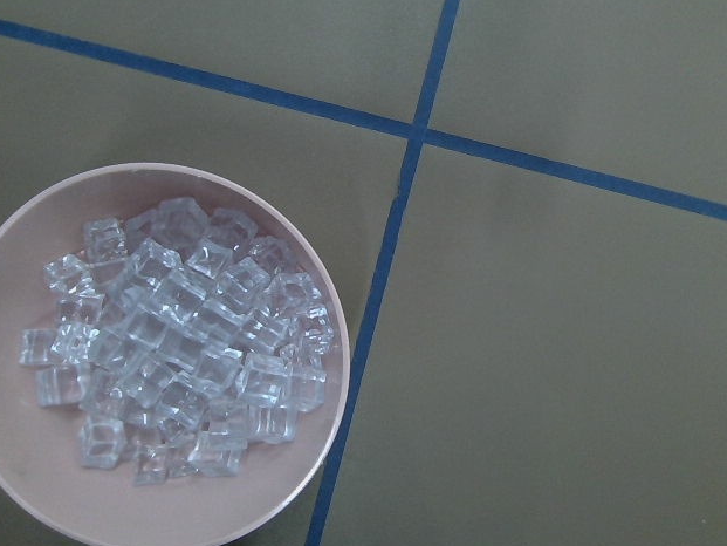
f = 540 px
In camera coordinates, the surface at <457, 407> has a depth of 376 millimetres.
The surface at <509, 244> has a depth from the camera of 368 millimetres.
Measured from the camera, the surface at <249, 323> is 317 millimetres away.
A string stretched from the surface at <271, 504> to the surface at <29, 398> would measure 156 millimetres.
Looking through the camera, the surface at <509, 156> is about 364 millimetres away.
The segment joining the surface at <509, 244> and the surface at <509, 156> has a length of 59 millimetres.
The surface at <29, 398> lies at roughly 315 millimetres from the camera.
